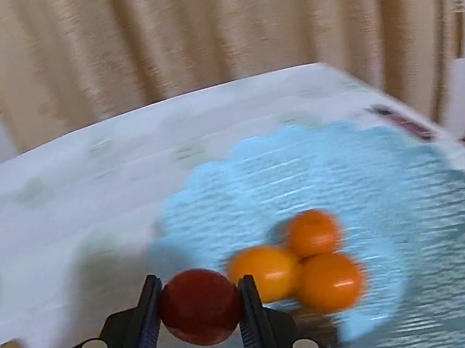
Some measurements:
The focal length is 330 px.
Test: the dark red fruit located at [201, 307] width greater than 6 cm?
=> nope
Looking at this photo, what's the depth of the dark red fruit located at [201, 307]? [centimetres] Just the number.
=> 10.3
